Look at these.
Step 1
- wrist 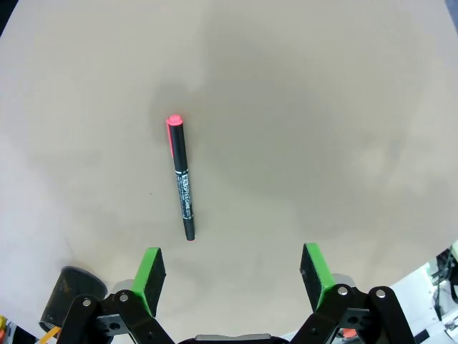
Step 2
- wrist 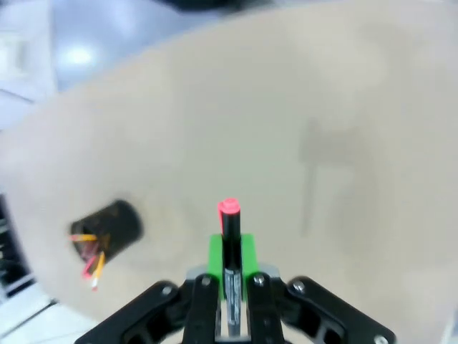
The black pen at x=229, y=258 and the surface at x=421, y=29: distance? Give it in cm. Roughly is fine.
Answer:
about 31 centimetres
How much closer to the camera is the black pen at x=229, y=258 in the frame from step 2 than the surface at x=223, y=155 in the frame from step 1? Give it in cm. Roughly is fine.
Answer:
8 centimetres
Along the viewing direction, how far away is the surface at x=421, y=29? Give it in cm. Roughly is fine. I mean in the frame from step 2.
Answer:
about 20 centimetres
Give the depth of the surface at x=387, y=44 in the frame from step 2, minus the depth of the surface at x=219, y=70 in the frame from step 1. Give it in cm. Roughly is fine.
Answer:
4 centimetres
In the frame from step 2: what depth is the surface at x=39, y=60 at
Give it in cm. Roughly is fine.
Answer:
about 172 centimetres
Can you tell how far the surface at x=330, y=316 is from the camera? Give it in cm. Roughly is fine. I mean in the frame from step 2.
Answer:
about 8 centimetres
